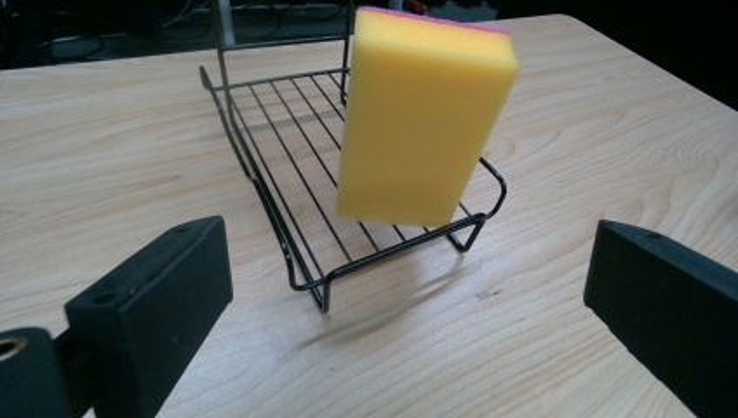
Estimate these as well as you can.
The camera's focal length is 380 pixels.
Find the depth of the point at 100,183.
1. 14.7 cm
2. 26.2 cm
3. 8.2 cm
2.

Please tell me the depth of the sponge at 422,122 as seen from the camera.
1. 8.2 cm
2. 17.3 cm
2.

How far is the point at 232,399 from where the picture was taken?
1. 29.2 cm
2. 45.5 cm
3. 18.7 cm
3.

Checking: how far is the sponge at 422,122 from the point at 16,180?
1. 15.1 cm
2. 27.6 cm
2.

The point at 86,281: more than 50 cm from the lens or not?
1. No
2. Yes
1.

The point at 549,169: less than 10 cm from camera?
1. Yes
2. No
2.

